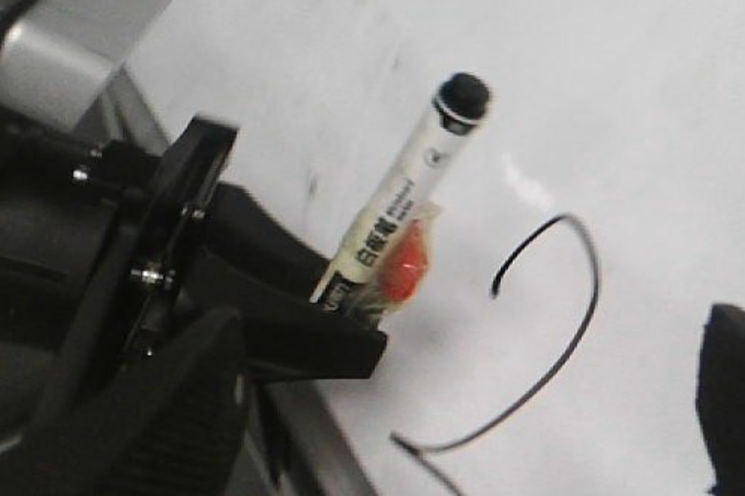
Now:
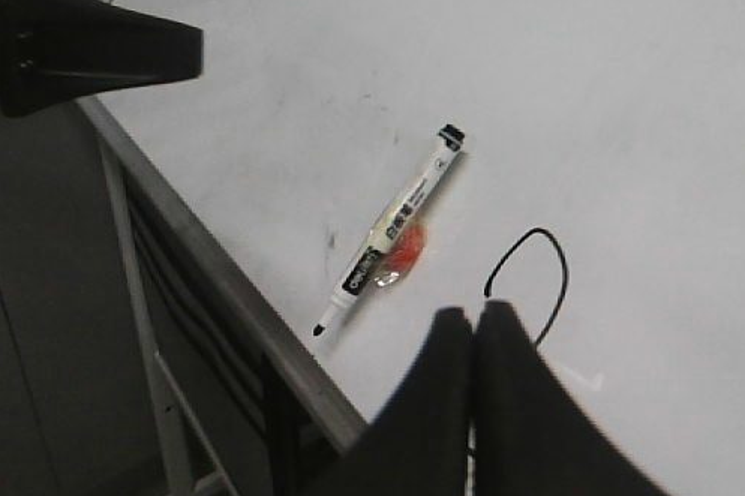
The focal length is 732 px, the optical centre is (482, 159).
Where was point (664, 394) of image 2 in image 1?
hidden
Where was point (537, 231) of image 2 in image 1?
[563, 219]
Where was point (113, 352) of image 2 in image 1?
hidden
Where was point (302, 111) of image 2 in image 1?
[285, 14]
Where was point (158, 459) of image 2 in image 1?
hidden
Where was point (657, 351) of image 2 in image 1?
hidden
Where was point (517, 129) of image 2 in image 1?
[548, 78]
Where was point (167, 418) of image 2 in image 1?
hidden
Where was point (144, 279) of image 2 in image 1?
hidden
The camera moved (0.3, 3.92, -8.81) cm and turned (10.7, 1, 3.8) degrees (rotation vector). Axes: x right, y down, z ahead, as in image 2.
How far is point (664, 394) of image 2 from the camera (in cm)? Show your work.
Match in image 1: hidden, so can't triangulate
Estimated depth: about 29.9 cm
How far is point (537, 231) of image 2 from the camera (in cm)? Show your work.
Match in image 1: (563, 219)
Lens distortion: small
Corrected for the turn = (563, 219) rotated by (-10.7, -1, -3.8) degrees = (561, 355)
Parallax in y = 355 - 231 = 124 px
Pixels from centre = 355 - 159 = 196 px
Depth = (focal length * move down - pixels from centre * move ahead) / parallax = (732 * 3.92 - 196 * (-8.81)) / 124 = (2869.44 - (-1726.76)) / 124 = 4596.2 / 124 = 37.1 cm
